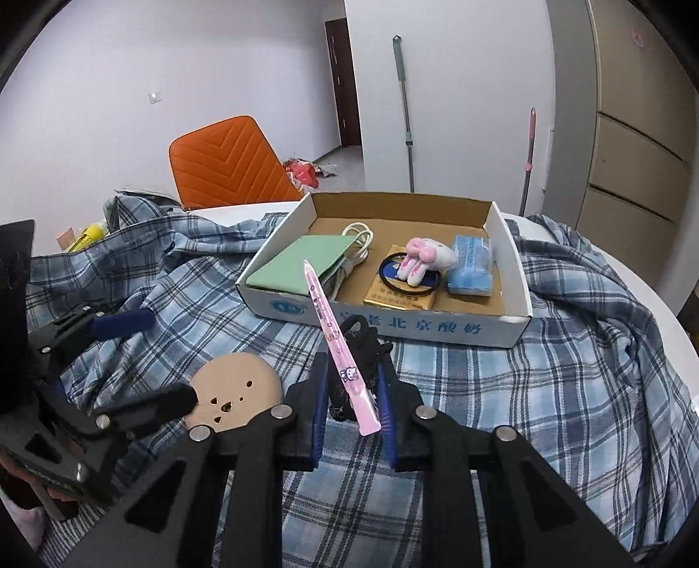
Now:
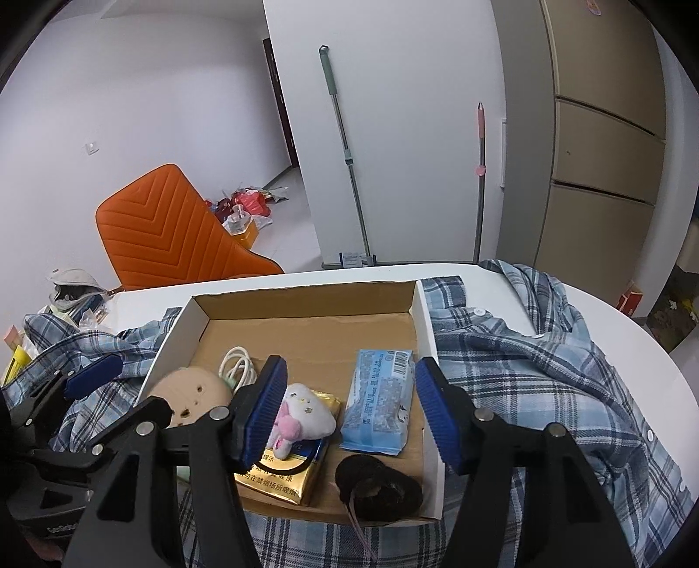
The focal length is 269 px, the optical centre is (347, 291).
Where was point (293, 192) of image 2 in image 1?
[341, 170]
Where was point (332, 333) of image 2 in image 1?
[428, 231]
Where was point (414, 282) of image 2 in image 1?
[490, 202]
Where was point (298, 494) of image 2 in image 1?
[424, 308]
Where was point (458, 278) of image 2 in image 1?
[513, 221]
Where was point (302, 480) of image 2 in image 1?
[427, 301]
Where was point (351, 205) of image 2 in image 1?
[405, 184]
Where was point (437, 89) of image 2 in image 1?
[495, 91]
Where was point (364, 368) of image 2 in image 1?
[461, 243]
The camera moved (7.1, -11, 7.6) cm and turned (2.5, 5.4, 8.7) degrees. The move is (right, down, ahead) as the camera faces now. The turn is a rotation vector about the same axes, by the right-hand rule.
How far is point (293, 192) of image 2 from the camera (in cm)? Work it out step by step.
Match in image 1: (341, 170)
Lens distortion: too large to triangulate
Depth: about 284.3 cm
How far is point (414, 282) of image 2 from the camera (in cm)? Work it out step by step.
Match in image 1: (490, 202)
Lens distortion: too large to triangulate
Depth: about 22.3 cm
